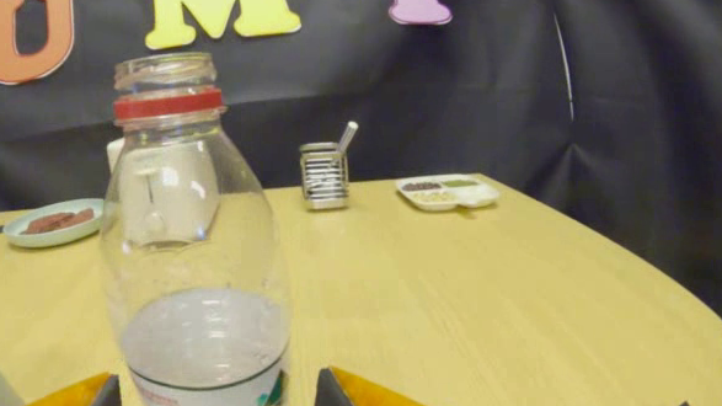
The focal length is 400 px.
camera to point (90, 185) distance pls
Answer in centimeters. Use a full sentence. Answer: Along the camera's viewing axis, point (90, 185) is 75 centimeters out.
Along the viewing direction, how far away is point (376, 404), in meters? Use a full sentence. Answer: From the lens, point (376, 404) is about 0.12 meters away.
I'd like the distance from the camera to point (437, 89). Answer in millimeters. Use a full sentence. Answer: The depth of point (437, 89) is 827 millimeters.
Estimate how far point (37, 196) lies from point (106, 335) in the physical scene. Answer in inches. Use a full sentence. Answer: The segment joining point (106, 335) and point (37, 196) has a length of 29 inches.
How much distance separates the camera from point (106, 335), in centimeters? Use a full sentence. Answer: Relative to the camera, point (106, 335) sits at a depth of 27 centimeters.
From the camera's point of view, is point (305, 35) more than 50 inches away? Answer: No
